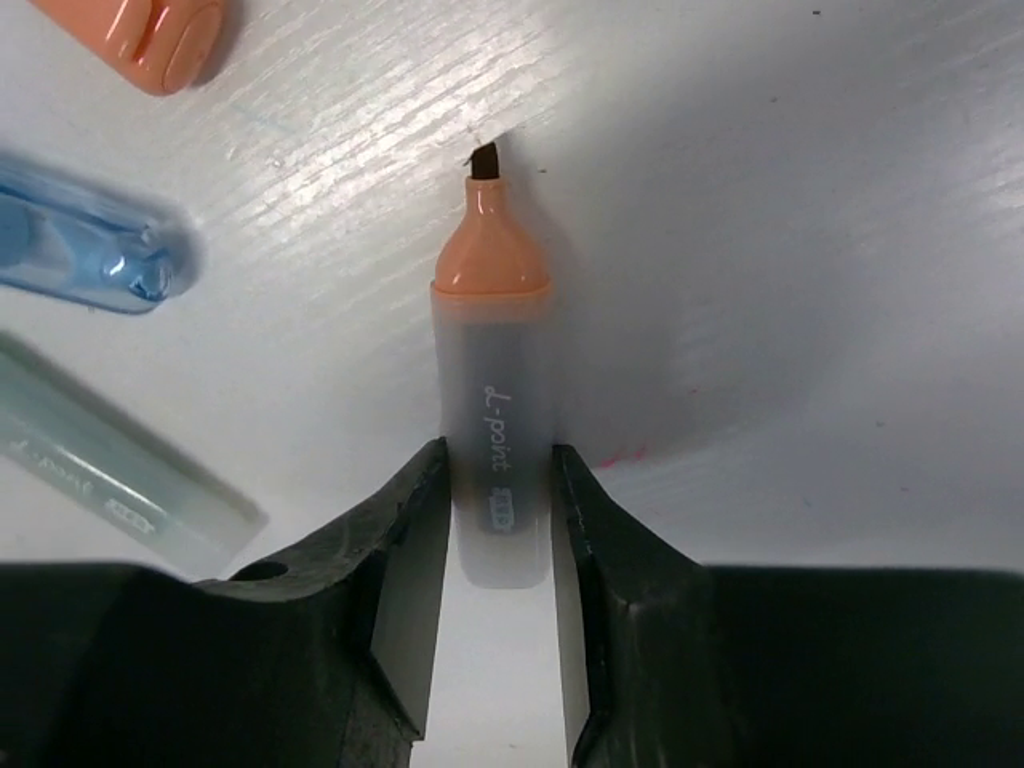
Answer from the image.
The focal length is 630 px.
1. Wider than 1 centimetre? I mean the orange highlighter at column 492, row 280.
Yep.
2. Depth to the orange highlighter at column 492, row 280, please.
Approx. 114 millimetres.
